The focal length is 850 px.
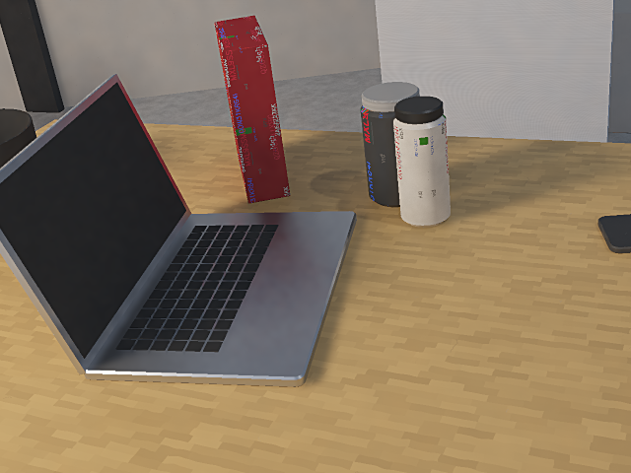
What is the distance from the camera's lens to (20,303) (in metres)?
1.00

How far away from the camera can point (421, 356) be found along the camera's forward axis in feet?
2.69

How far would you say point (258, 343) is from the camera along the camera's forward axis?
33.43 inches

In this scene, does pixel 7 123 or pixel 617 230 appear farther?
pixel 7 123

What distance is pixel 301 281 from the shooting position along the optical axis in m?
0.94

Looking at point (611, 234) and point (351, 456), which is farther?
point (611, 234)

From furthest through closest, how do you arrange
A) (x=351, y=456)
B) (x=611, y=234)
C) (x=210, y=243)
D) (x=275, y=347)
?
1. (x=210, y=243)
2. (x=611, y=234)
3. (x=275, y=347)
4. (x=351, y=456)

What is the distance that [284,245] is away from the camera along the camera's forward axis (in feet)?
3.34

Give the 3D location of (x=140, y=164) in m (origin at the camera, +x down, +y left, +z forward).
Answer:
(-0.089, 0.215, 1.042)

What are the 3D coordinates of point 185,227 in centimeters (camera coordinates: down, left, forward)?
(-1.2, 16.7, 109.4)

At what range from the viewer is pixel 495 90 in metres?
2.51

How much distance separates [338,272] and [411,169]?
0.15 m

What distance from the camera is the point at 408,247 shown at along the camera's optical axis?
1.00 m

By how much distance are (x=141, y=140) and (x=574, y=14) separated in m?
1.63

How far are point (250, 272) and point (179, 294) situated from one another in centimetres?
8.4

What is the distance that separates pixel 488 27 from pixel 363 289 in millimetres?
1682

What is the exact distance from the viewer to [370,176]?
3.592 feet
